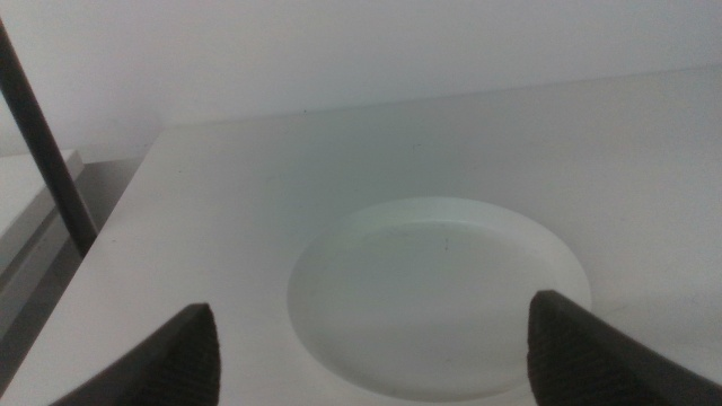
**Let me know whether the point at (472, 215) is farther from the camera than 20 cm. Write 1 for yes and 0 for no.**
1

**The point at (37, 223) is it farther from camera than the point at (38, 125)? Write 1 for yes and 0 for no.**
1

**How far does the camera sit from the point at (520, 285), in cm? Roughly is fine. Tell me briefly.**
34 cm.

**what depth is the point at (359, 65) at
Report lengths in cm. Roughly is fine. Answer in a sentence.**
I'd say 59 cm.

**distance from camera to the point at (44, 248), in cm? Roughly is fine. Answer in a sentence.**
It's 49 cm away.

